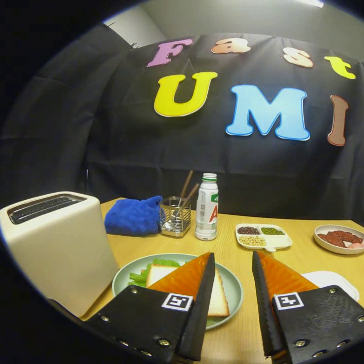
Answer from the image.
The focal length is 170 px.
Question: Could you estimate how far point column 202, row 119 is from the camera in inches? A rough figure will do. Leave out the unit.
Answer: 27

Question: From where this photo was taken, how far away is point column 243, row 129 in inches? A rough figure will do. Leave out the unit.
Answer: 25

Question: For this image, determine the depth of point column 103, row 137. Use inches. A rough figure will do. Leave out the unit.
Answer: 35

